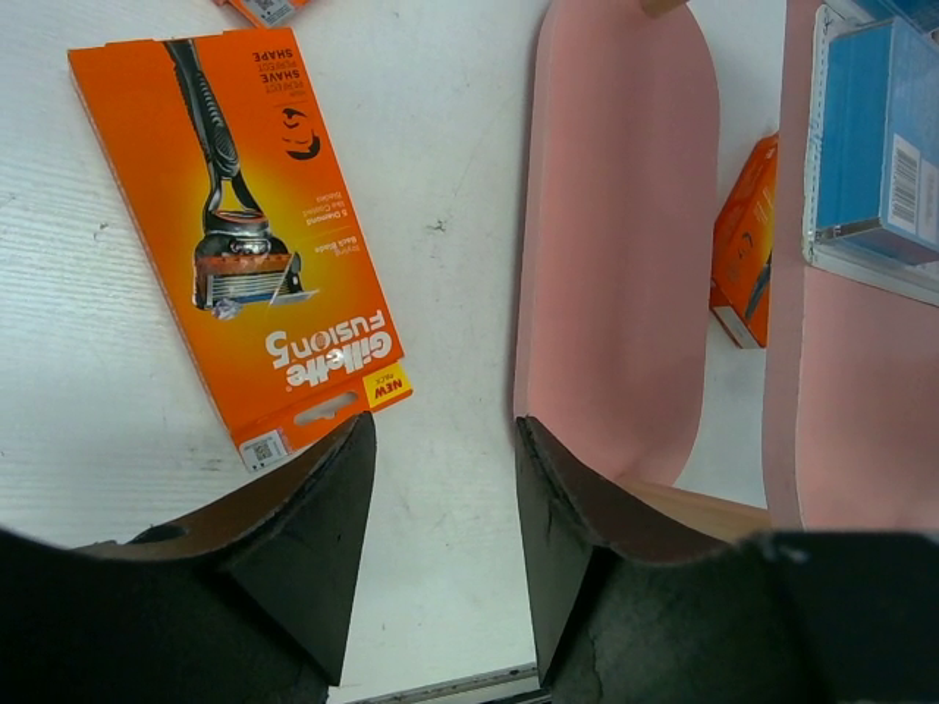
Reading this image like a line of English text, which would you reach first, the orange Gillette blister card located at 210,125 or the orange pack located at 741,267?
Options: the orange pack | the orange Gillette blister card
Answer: the orange Gillette blister card
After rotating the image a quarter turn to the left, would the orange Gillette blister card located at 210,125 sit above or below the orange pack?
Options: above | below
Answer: below
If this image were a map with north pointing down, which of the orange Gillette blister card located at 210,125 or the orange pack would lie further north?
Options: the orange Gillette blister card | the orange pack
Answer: the orange pack
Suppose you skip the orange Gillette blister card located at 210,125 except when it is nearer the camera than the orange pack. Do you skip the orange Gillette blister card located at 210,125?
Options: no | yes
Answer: no
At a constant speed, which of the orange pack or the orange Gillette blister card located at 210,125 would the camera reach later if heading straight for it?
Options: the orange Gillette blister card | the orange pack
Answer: the orange pack
